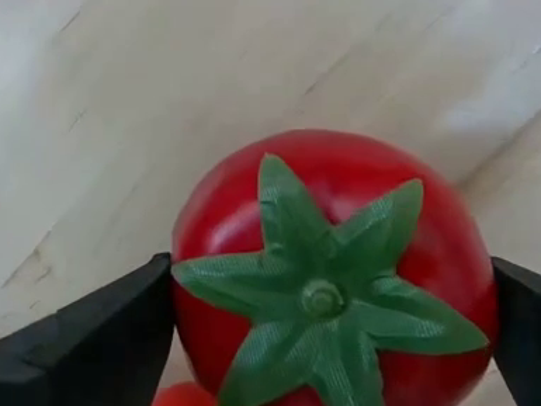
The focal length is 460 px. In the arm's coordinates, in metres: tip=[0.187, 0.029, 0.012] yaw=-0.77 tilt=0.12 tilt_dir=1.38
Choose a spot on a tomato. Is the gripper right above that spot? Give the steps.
Tomato: pixel (335, 283)
Where the gripper would land: (328, 274)
Gap right in the picture ≈ 0.000 m
Gap up in the picture ≈ 0.013 m
Picture right, in the arm's axes = (cos(yaw), sin(yaw)) = (cos(-0.77), sin(-0.77)) = (0.718, -0.696)
Picture up, in the arm's axes = (-sin(yaw), cos(yaw)) = (0.696, 0.718)
Move = gap right × picture right + gap up × picture up = 0.000 × (0.718, -0.696) + 0.013 × (0.696, 0.718) = (0.009, 0.009) m
Target = tip + move = (0.187, 0.029) + (0.009, 0.009) = (0.196, 0.038) m
Distance to move = √(0.009² + 0.009²) = 0.013 m
Lined up (within 0.02 m)? 0.013 < 0.02, so yes
